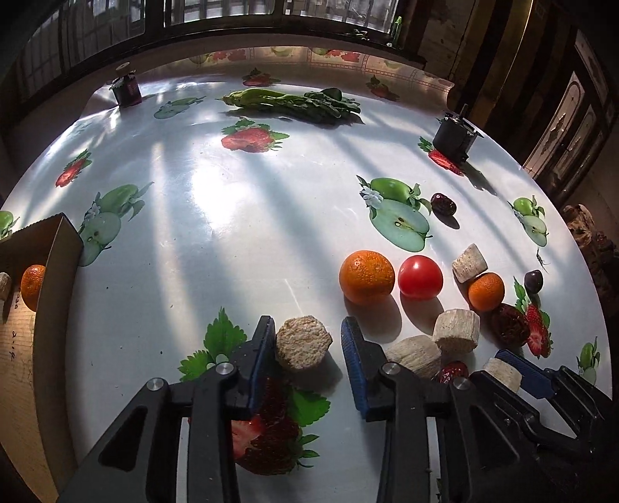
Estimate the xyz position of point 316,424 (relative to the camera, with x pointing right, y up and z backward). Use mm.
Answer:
(4, -85, -102)

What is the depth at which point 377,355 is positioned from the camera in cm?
8.5

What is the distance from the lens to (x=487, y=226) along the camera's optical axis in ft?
0.700

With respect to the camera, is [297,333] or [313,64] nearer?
[297,333]

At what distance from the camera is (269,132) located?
24.4cm

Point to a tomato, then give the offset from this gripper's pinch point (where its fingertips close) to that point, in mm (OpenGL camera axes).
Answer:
[421,276], offset (69, 25, -3)

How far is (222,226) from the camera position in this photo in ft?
0.527

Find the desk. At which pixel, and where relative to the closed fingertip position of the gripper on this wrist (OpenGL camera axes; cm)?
[233, 217], offset (-5.5, 6.7, -3.6)

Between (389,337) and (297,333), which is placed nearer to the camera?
(297,333)

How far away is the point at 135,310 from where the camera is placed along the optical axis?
0.118m

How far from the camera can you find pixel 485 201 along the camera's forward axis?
24.4 centimetres

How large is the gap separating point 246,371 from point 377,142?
290 millimetres

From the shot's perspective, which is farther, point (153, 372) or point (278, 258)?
point (278, 258)

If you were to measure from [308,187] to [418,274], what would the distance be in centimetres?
11.5

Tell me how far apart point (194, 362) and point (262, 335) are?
0.050 meters

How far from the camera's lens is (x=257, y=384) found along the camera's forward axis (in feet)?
0.237

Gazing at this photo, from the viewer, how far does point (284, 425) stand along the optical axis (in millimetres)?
100

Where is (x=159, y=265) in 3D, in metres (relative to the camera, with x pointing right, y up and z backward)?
(-0.100, -0.003, -0.138)

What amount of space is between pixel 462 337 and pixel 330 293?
86mm
